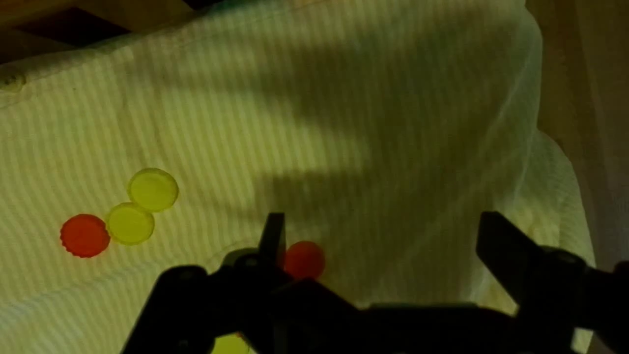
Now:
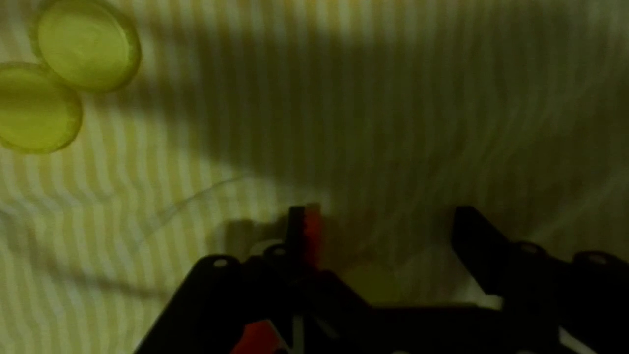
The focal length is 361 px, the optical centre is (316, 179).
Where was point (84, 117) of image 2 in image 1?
[155, 223]
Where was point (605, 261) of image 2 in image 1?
on the gripper
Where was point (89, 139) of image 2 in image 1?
[159, 233]
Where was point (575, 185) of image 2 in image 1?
[425, 223]
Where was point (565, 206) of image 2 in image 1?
[422, 235]
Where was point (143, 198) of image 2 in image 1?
[188, 259]
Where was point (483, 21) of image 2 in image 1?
[351, 144]
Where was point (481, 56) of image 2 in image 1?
[354, 162]
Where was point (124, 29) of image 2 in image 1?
[169, 180]
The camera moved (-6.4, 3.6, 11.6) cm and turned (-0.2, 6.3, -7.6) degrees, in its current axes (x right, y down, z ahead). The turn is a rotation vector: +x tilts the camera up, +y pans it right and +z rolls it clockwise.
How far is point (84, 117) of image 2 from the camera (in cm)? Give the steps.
Match in image 1: (155, 223)
Lens distortion: small
Without the rotation = (155, 223) rotated by (0.2, -6.3, 7.6) degrees = (100, 199)
Parallax in y = 199 - 117 = 82 px
Pixels from centre = 199 - 179 = 20 px
Depth = (focal length * move down - pixels from centre * move ahead) / parallax = (361 * 3.6 - 20 * 11.6) / 82 = (1299.6 - 232) / 82 = 1067.6 / 82 = 13.0 cm
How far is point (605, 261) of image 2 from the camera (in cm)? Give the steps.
Match in image 1: it moves with the camera, so can't triangulate
Depth ≈ 11.1 cm
